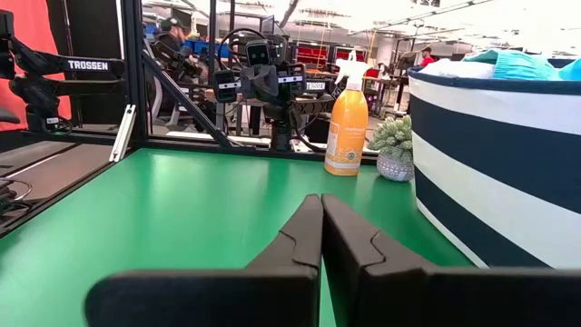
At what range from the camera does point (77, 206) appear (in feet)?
1.487

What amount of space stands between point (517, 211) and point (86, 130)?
91.2cm

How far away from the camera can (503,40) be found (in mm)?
4692

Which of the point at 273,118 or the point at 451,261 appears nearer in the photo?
the point at 451,261

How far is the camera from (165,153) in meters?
0.724

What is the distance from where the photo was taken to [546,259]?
10.99 inches

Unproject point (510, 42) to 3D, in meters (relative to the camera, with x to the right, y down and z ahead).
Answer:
(3.509, -1.926, 4.637)

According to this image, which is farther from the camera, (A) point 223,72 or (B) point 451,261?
(A) point 223,72

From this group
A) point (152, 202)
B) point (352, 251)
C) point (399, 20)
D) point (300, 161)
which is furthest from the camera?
point (399, 20)

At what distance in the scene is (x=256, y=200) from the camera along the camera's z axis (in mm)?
540

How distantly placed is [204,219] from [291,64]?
347 mm

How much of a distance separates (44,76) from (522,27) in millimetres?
5989

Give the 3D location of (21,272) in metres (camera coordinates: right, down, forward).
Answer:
(-0.292, 0.118, 0.318)

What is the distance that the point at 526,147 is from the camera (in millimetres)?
261

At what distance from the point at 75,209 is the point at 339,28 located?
529.9 centimetres

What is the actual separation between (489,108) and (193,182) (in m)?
0.496

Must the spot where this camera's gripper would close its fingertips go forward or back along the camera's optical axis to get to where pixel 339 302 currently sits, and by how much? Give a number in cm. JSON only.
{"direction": "back", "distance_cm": 2.8}

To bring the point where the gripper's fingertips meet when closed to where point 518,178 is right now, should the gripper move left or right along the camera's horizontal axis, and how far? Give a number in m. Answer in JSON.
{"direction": "right", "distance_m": 0.208}

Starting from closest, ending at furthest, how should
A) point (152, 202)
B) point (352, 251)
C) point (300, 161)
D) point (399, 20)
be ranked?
point (352, 251)
point (152, 202)
point (300, 161)
point (399, 20)

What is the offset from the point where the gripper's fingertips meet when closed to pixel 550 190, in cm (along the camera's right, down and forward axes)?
(21.3, 0.4, 14.1)

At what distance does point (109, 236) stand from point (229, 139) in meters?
0.427

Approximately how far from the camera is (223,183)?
1.936 ft

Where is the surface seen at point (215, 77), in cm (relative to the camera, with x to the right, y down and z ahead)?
(-14.9, -17.2, 59.1)

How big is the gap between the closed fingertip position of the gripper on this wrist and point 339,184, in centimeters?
54.4

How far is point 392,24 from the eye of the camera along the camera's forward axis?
513.9 centimetres

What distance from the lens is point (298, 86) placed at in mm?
605
